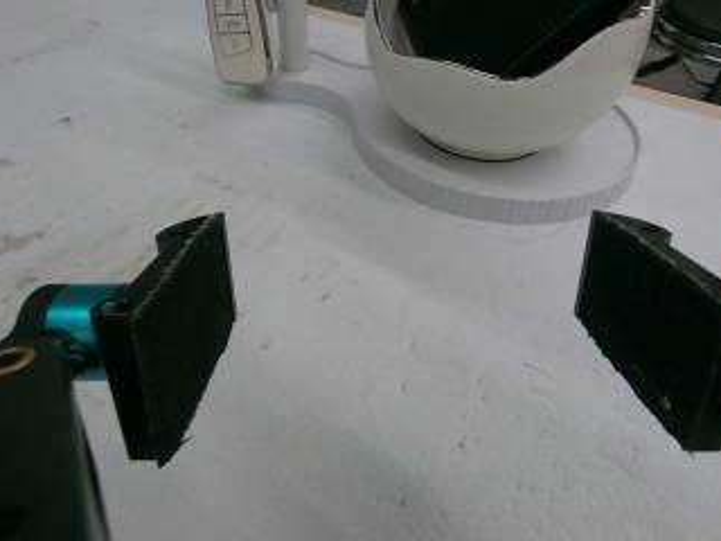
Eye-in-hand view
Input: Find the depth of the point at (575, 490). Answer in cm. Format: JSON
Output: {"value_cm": 15.2}
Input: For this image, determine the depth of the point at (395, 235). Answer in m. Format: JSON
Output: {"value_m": 0.233}
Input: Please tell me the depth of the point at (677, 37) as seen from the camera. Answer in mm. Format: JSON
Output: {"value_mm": 846}
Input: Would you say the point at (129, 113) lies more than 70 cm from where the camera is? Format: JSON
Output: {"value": false}
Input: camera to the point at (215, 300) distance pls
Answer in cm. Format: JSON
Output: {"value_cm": 10.2}
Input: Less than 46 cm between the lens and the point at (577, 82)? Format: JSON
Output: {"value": true}
